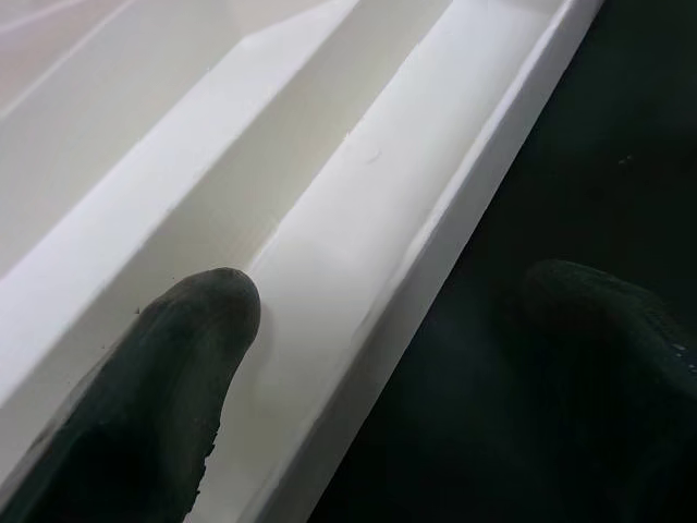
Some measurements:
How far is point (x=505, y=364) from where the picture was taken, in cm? 9.8 cm
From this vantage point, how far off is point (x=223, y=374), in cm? 7.9 cm
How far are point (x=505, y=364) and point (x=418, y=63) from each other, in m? 0.125 m
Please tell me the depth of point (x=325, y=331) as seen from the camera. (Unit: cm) 12.0 cm
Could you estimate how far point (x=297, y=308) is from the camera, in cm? 12.8 cm
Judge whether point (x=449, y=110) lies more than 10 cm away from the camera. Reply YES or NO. YES
